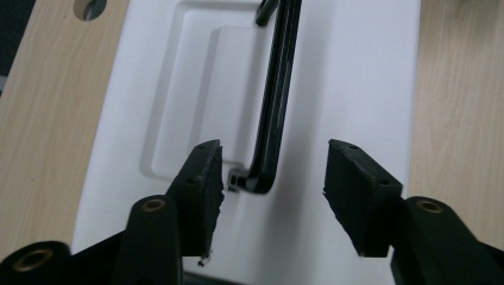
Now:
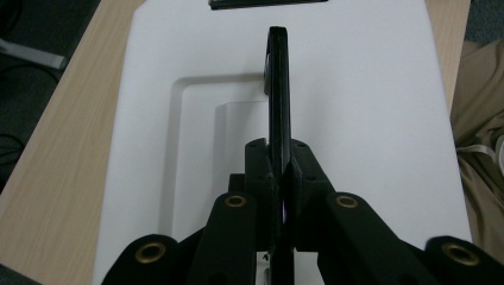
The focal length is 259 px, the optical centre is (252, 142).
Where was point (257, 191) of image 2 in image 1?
on the gripper
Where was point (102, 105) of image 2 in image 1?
[29, 217]
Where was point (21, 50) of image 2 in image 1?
out of view
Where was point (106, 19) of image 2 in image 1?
[23, 89]
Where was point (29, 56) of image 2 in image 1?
out of view
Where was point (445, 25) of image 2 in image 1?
[489, 85]
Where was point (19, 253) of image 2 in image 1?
out of view
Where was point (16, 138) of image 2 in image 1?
out of view
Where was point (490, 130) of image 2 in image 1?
out of view
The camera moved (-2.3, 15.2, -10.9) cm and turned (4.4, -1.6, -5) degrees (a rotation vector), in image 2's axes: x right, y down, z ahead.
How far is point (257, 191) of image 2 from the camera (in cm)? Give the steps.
Same point in image 1: it moves with the camera, so can't triangulate
Depth ≈ 7.9 cm
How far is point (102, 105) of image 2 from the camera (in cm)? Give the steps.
Same point in image 1: (29, 217)
Lens distortion: small
Without the rotation = (29, 217) rotated by (-4.4, 1.6, 5) degrees = (30, 217)
Shift in y = 217 - 105 = 112 px
Pixels from centre = 217 - 142 = 75 px
Depth = (focal length * move down - pixels from centre * move ahead) / shift = (259 * 15.2 - 75 * (-10.9)) / 112 = (3936.8 - (-817.5)) / 112 = 4754.3 / 112 = 42.4 cm
